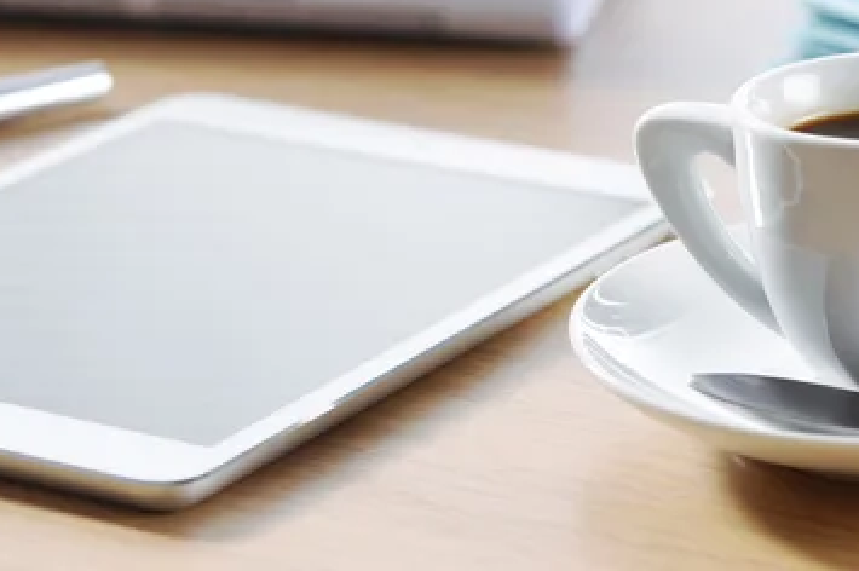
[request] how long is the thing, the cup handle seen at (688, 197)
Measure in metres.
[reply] 0.055 m
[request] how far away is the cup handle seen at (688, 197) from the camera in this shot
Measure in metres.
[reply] 0.723 m
